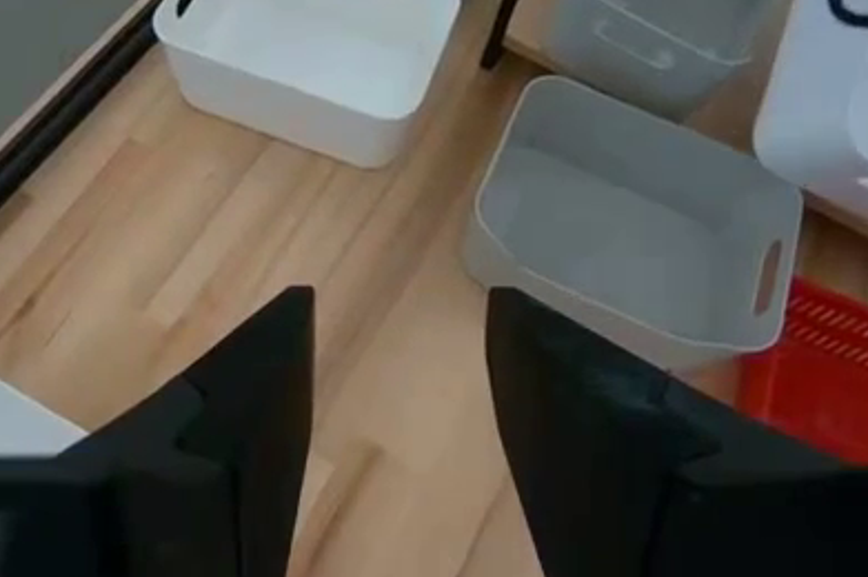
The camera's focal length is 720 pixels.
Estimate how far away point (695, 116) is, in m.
0.54
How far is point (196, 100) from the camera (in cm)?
54.5
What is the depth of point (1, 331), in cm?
46.5
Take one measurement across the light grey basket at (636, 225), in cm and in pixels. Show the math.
True size ≈ 21.2 cm
Edges: (492, 165), (785, 298)
Size in pixels = √((785 − 492)² + (298 − 165)²) = 322 px
